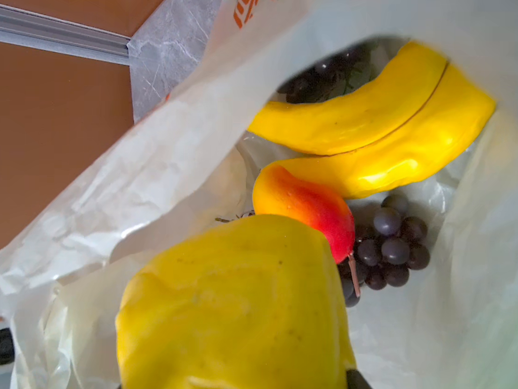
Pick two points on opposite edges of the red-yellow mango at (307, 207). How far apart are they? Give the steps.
Physical span ≈ 7.8 cm
Edge pixels: (258, 177), (354, 237)
Apparent span = √((354 - 258)² + (237 - 177)²) = 113 px
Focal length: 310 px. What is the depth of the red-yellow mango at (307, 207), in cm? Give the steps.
Distance = focal length × physical span / apparent span = 310 × 7.8 / 113 = 21.4 cm
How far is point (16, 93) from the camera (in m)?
0.570
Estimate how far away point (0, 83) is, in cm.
55.5
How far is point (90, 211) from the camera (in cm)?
10.1
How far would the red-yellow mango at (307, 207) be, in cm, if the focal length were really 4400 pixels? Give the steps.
Distance = focal length × physical span / apparent span = 4400 × 7.8 / 113 = 303.7 cm
